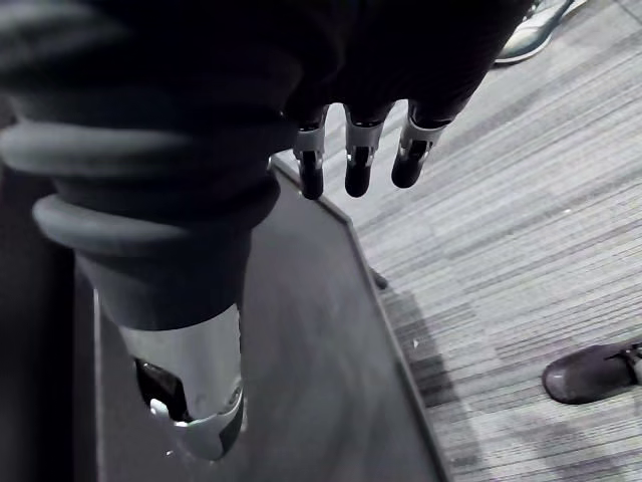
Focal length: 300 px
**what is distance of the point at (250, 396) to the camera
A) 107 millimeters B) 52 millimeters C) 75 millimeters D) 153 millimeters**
D

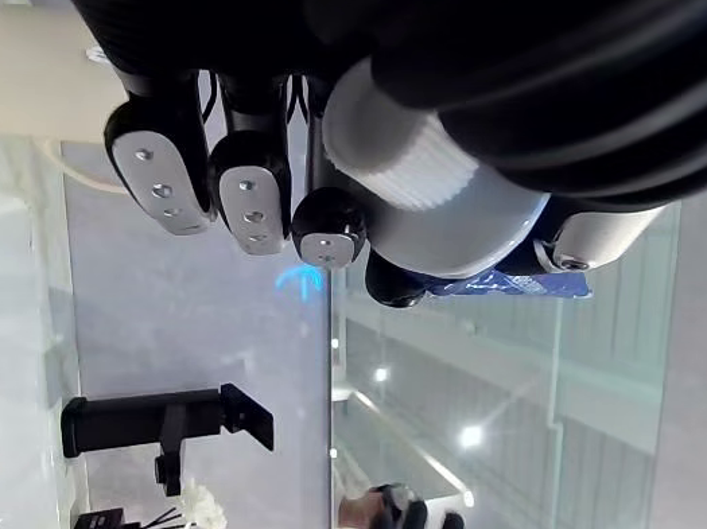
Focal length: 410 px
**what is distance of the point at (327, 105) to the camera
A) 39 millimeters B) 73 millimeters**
B

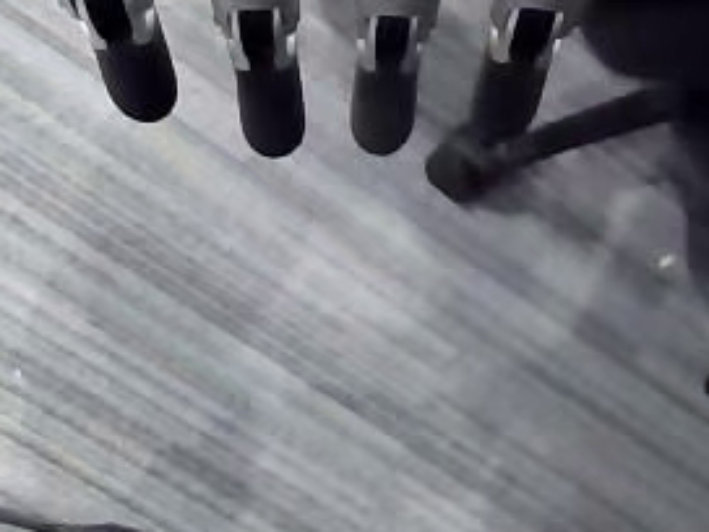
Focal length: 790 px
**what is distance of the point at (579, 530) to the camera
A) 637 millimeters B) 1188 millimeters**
A

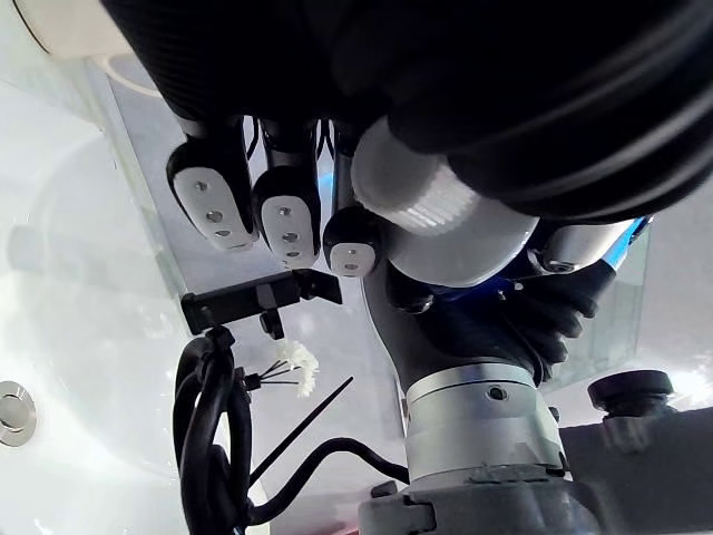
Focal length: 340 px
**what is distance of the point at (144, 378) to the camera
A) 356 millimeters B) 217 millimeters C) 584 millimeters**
A

